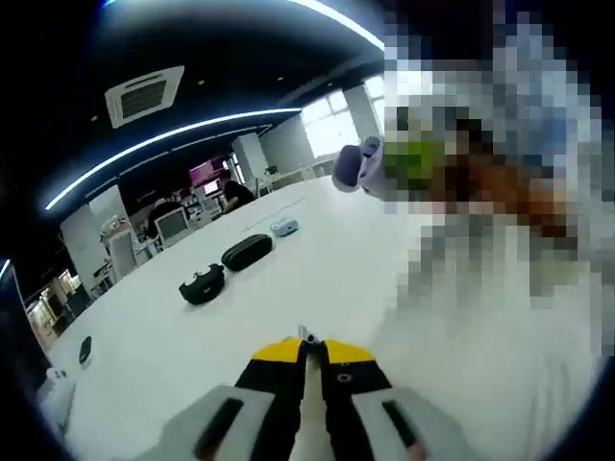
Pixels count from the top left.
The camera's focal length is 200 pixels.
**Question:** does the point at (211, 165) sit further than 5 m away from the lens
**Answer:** No

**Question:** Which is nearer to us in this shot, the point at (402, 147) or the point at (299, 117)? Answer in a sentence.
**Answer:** The point at (402, 147) and the point at (299, 117) differ in depth, and the closer of them is the point at (402, 147).

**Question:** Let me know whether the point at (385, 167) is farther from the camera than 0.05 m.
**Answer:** Yes

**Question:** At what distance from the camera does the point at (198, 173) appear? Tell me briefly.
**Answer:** The point at (198, 173) sits 2.73 m from the camera.

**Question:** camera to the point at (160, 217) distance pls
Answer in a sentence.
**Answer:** The point at (160, 217) appears at a camera distance of 1.94 m.

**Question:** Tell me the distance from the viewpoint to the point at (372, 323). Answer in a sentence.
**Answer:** The point at (372, 323) has a depth from the camera of 0.13 m.

